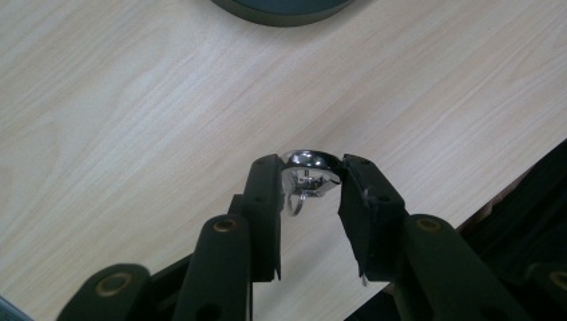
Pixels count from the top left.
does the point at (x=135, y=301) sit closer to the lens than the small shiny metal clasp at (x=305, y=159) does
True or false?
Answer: true
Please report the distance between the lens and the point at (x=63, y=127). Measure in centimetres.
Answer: 18.5 cm
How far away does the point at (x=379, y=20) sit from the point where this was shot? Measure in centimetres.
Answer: 19.8 cm
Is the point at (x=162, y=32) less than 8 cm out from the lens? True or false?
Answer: false
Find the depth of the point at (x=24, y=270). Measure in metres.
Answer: 0.200 m
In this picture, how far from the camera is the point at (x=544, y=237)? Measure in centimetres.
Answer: 28.4 cm
